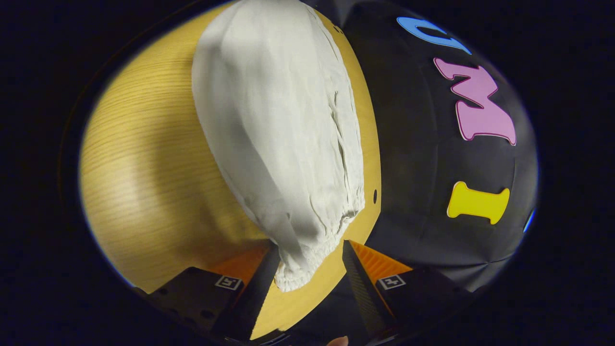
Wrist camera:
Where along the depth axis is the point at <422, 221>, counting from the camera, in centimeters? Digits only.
52.6

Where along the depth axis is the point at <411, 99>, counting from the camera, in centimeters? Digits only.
49.2

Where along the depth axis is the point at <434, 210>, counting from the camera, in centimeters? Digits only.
47.9

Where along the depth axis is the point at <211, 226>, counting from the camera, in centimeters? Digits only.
9.6

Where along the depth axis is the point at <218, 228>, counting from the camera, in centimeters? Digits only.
10.1

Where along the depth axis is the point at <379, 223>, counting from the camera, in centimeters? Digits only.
69.1

